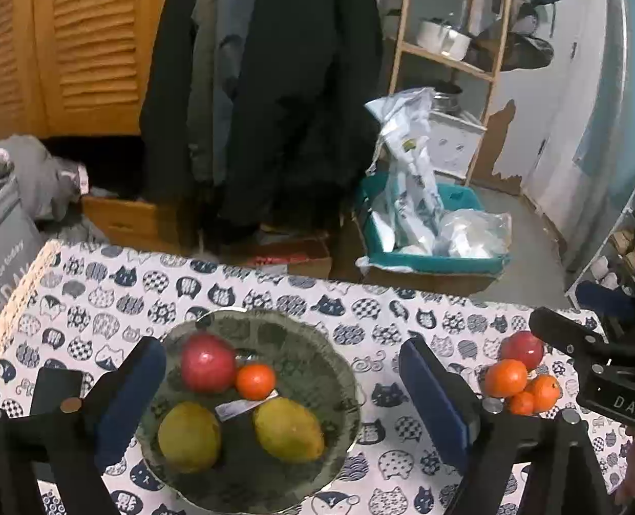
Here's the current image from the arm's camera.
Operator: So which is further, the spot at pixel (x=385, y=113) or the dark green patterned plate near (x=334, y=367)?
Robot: The spot at pixel (x=385, y=113)
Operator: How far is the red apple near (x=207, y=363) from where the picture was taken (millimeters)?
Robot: ~299 mm
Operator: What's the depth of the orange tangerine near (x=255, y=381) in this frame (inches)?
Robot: ~12.6 in
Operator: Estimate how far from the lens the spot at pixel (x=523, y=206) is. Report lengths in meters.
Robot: ~1.683 m
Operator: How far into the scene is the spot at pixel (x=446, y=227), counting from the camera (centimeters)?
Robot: ~64.8 cm
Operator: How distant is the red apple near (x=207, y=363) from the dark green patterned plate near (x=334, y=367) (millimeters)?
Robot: ~142 mm
